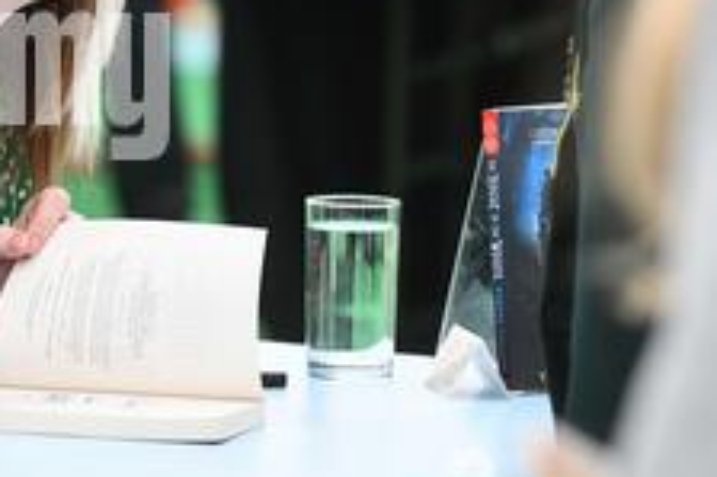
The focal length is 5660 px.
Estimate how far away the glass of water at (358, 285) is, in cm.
494.6
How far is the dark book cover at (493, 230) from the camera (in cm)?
474.0
